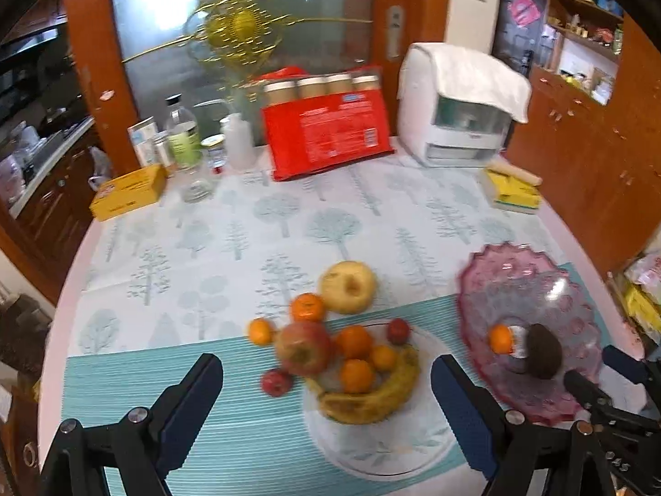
- distance camera to the yellow fruit near (260,329): 33.1 centimeters
- which farther the red apple near (303,347) or the red package near (316,134): the red package
- the red apple near (303,347) measured width: 6.0 centimeters
